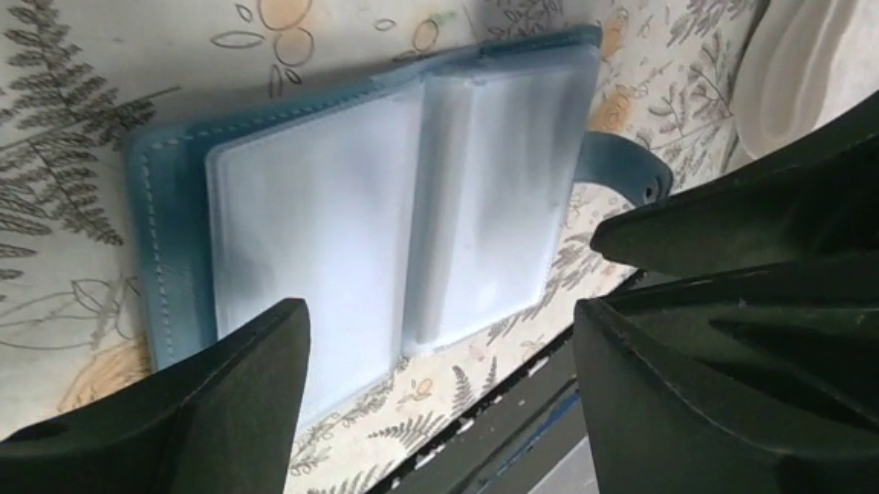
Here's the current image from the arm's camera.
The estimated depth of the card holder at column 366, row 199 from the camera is 7 inches.
